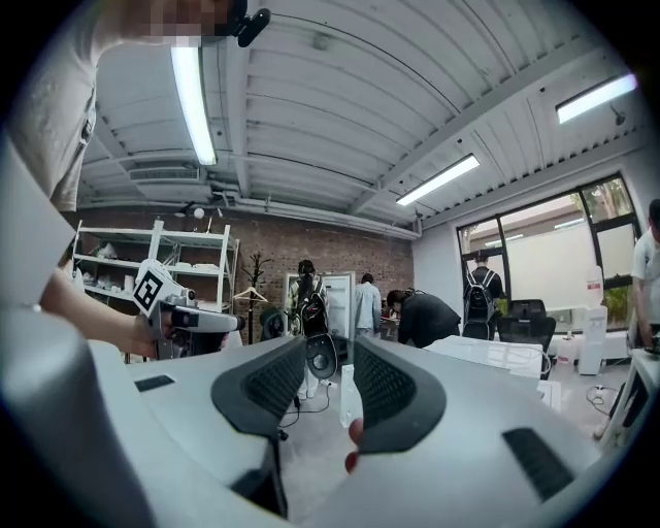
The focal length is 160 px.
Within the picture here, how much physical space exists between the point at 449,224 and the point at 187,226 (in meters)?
5.277

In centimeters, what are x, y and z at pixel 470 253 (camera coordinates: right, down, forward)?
(303.6, -18.9, 268.0)

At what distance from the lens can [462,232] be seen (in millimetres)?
2858

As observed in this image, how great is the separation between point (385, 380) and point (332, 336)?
197.0 centimetres

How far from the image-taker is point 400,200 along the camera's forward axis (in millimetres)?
2107

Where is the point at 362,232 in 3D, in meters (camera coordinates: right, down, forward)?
(0.719, -0.649, 3.355)

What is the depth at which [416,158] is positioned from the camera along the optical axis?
5.009 ft

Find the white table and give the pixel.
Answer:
(485, 352)

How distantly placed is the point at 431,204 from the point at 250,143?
10.868 ft

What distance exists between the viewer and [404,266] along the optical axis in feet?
12.079

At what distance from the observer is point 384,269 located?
341.9 cm

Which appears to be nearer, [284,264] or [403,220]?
[284,264]

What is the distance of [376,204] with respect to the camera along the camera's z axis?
9.733ft

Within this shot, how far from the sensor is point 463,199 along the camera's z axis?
238.4 centimetres

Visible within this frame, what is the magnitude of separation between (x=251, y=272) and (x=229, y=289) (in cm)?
43.6

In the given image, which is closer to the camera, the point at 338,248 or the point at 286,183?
the point at 286,183

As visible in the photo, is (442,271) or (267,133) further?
(442,271)

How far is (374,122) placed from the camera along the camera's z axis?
1.268 metres
